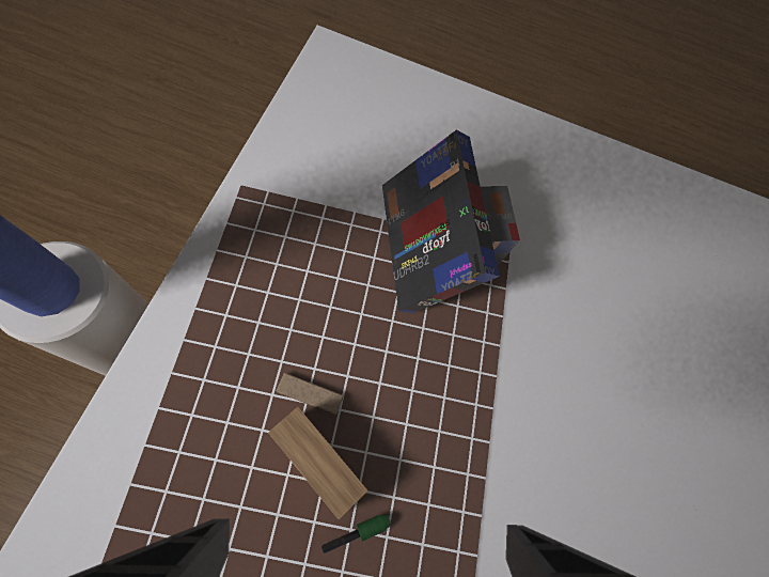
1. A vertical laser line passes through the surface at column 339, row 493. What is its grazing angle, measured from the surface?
90°
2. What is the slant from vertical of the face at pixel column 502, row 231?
90°
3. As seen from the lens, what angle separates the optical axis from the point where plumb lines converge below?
22°
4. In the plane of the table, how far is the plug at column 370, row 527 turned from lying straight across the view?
21°
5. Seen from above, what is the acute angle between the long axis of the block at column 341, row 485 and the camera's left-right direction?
47°
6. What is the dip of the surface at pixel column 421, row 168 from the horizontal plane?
57°
